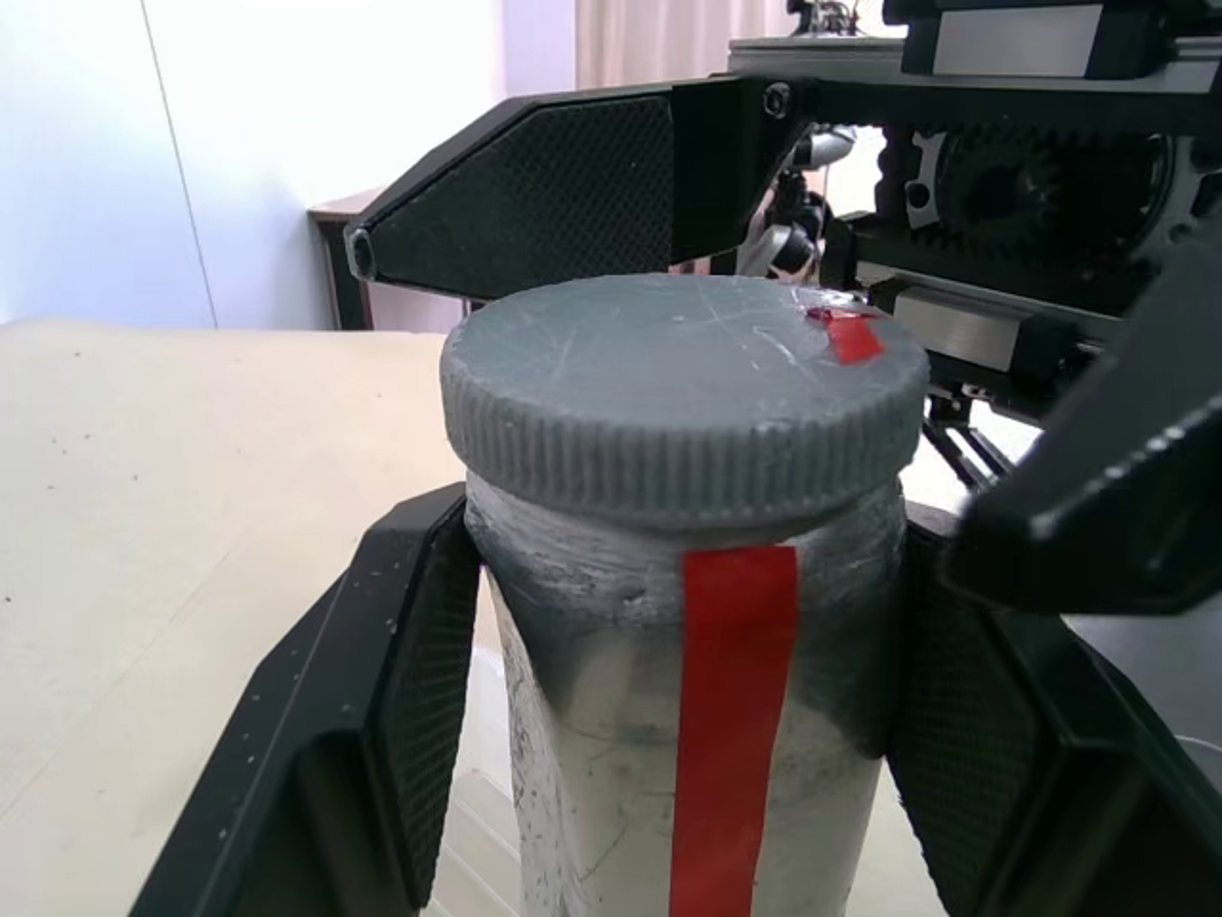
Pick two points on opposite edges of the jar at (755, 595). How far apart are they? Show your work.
Actual size ≈ 4.1 cm
Endpoints: (497, 595), (898, 595)
Apparent size = 898 - 497 = 401 px
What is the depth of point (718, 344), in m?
0.074
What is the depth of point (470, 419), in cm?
6.8
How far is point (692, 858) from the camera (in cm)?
7.7
